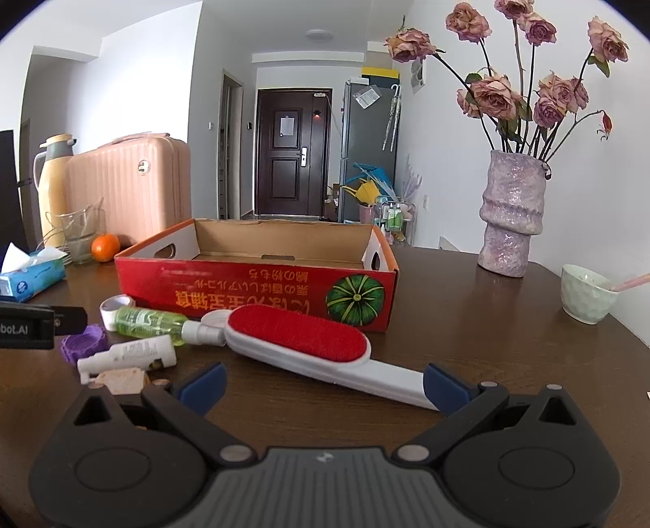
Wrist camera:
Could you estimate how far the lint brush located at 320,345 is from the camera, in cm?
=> 23.8
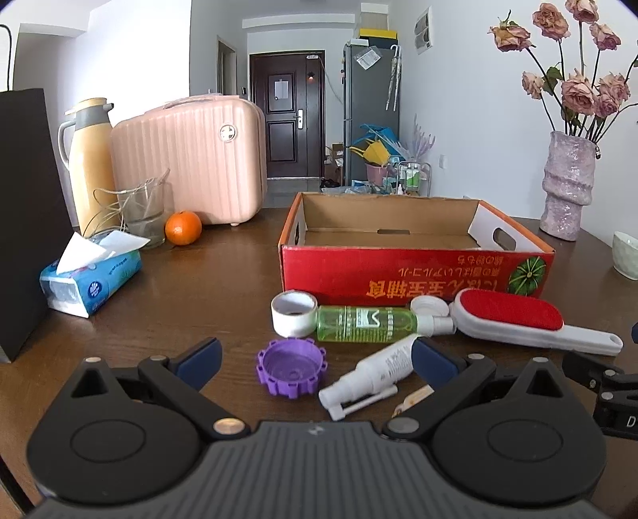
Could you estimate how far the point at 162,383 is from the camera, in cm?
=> 7.4
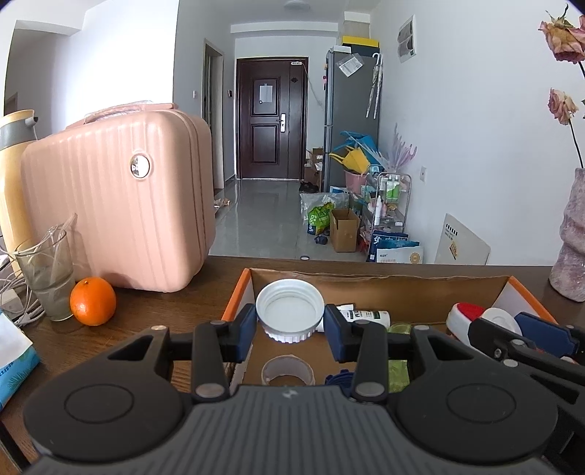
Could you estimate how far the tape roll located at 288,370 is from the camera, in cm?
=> 22.3
